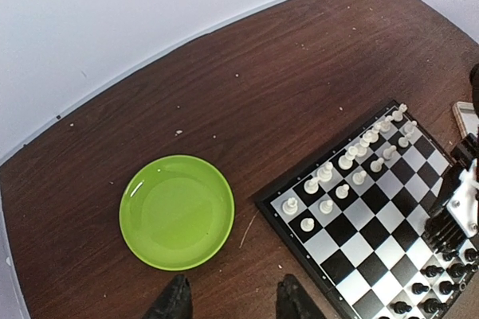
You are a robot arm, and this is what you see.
Which way must you shift to be aligned with the board at pixel column 364, row 253: left or right? right
How far forward, along the gripper's axis, is the board at pixel column 364, row 253 from the tips of the jaws, in m? No need to be exact. 0.14 m
Find the left/right offset of the green plate at pixel column 177, row 209 relative to the tips of the gripper. [m] No need to be exact. left 0.07 m
